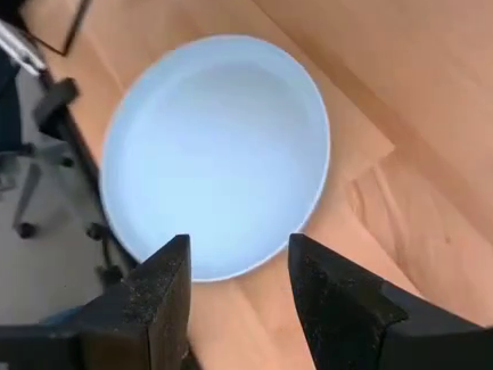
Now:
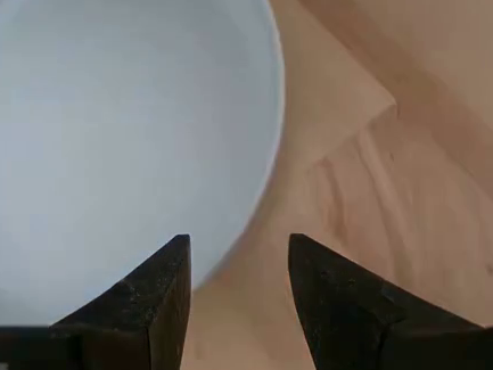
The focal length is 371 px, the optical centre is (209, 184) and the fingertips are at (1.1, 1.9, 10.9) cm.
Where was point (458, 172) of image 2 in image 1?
[431, 188]
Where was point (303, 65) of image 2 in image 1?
[341, 125]
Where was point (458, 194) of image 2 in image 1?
[431, 201]
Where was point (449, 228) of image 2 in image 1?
[426, 220]
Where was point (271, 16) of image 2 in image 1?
[319, 96]
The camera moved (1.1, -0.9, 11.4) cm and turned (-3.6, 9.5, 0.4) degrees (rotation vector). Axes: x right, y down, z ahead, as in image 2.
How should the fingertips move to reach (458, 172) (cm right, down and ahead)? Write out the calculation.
In image 1: (431, 188)
Lens distortion: small
With the camera's turn undone = (431, 188) rotated by (3.6, -9.5, -0.4) degrees = (355, 164)
Shift in x = 355 - 458 = -103 px
Pixels from centre = 355 - 209 = 146 px
Depth = (focal length × move right - pixels from centre × move ahead) / shift = (371 × 1.1 - 146 × 11.4) / (-103) = (408.1 - 1664.4) / (-103) = -1256.3 / (-103) = 12.2 cm
Right of the camera = (x - centre x) × depth / focal length = (458 - 209) × 12.2 / 371 = 8.2 cm
Down from the camera = (y - centre y) × depth / focal length = (172 - 184) × 12.2 / 371 = -0.4 cm
From the fingertips = (right, down, depth) - fingertips = (8.2, -0.4, 12.2) - (1.1, 1.9, 10.9) = (7.1, -2.3, 1.3) cm
Between the fingers? no
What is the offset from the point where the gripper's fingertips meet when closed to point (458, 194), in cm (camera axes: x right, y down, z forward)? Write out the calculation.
In image 1: (431, 201)
Lens distortion: small
With the camera's turn undone = (431, 201) rotated by (3.6, -9.5, -0.4) degrees = (354, 176)
Shift in x = 354 - 458 = -104 px
Pixels from centre = 354 - 209 = 145 px
Depth = (focal length × move right - pixels from centre × move ahead) / shift = (371 × 1.1 - 145 × 11.4) / (-104) = (408.1 - 1653) / (-104) = -1244.9 / (-104) = 12.0 cm
Right of the camera = (x - centre x) × depth / focal length = (458 - 209) × 12.0 / 371 = 8.1 cm
Down from the camera = (y - centre y) × depth / focal length = (194 - 184) × 12.0 / 371 = 0.3 cm
From the fingertips = (right, down, depth) - fingertips = (8.1, 0.3, 12.0) - (1.1, 1.9, 10.9) = (7.0, -1.6, 1.1) cm
Between the fingers? no
